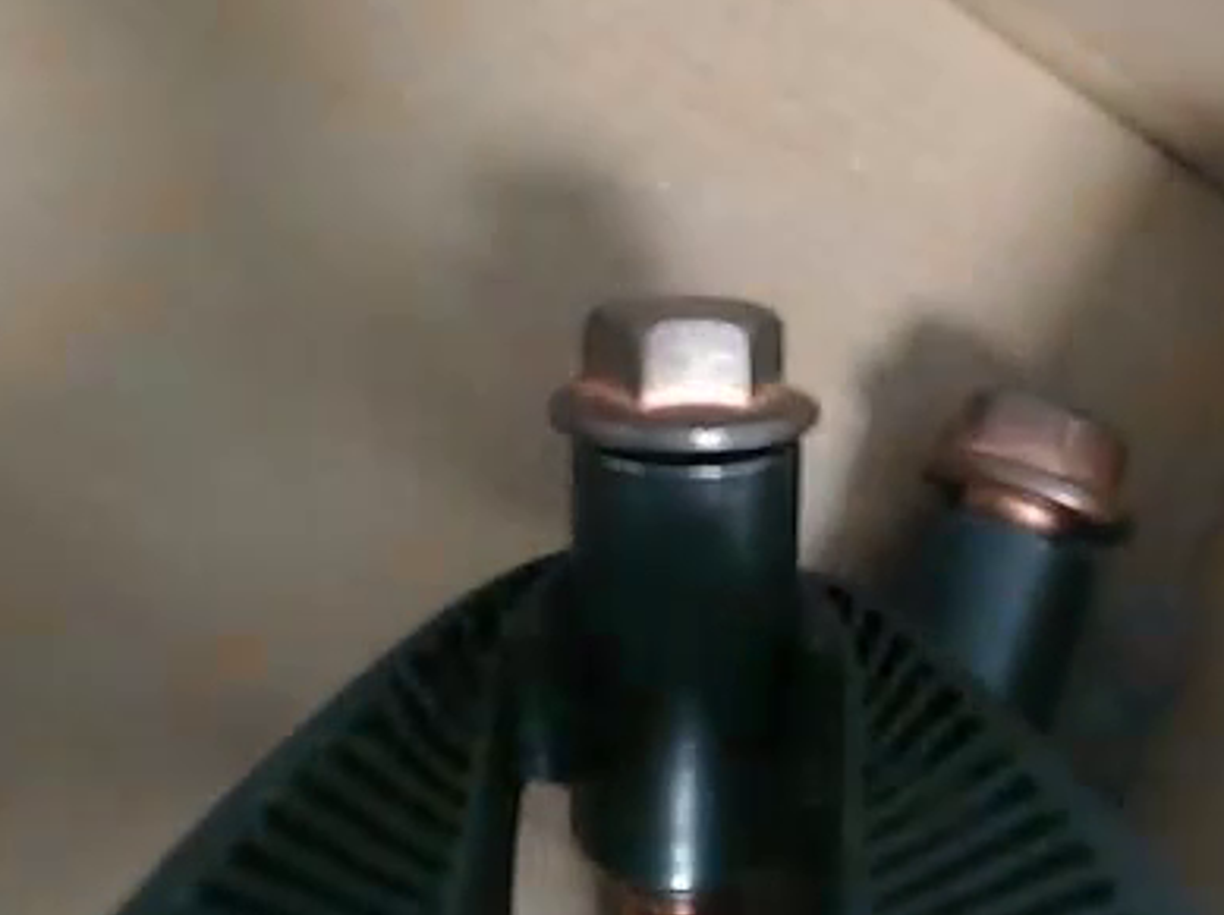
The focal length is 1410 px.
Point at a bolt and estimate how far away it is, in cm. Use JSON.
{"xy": [681, 372], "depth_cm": 11.1}
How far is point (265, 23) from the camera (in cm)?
15.9
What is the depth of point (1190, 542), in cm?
16.2
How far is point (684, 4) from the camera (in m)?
0.167
